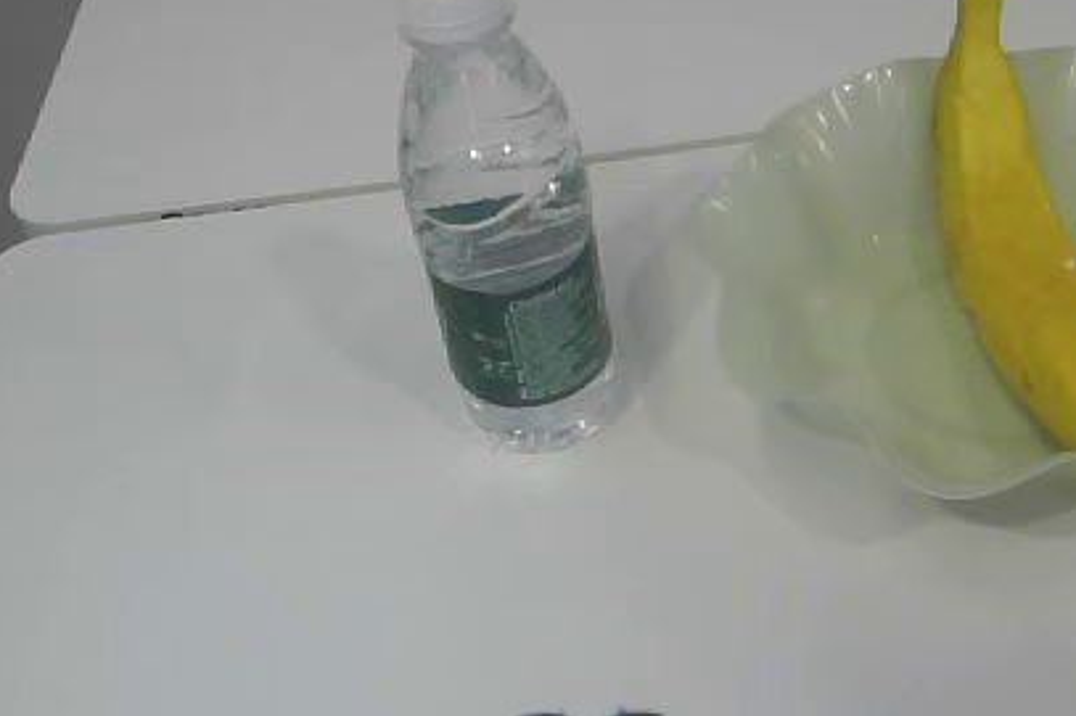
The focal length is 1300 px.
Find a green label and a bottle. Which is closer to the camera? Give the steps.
Green label: at (524, 350), depth ≈ 42.1 cm
Bottle: at (490, 146), depth ≈ 37.7 cm
Depths: 37.7 < 42.1
Answer: bottle
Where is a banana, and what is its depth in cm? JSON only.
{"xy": [1053, 331], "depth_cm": 42.0}
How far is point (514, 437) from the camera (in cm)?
46.0
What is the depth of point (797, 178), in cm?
48.5
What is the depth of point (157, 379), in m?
0.523
